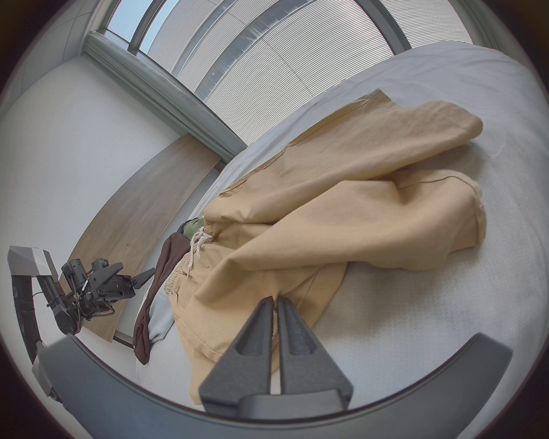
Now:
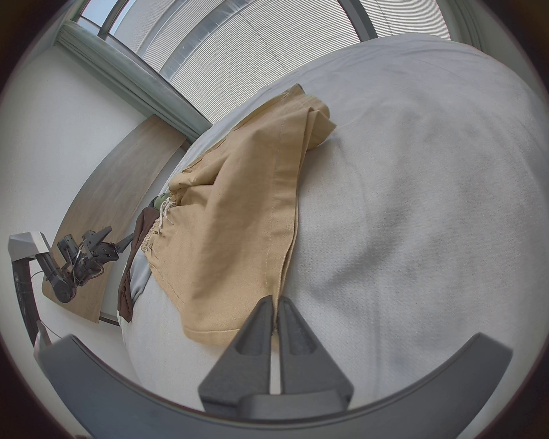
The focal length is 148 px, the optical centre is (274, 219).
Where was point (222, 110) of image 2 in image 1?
[258, 131]
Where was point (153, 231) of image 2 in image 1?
[181, 270]
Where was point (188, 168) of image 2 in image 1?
[227, 191]
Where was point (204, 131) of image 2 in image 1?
[240, 151]
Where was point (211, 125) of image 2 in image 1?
[247, 146]
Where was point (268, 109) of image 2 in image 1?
[343, 119]
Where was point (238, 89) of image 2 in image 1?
[274, 109]
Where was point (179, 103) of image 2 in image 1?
[214, 122]
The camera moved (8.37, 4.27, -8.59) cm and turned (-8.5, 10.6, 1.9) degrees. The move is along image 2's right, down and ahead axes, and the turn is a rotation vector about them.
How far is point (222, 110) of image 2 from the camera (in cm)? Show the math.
In image 1: (258, 131)
Lens distortion: too large to triangulate
Depth by eye ≈ 102.4 cm
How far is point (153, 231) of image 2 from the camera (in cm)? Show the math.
In image 1: (181, 270)
Lens distortion: too large to triangulate
Depth by eye ≈ 32.5 cm
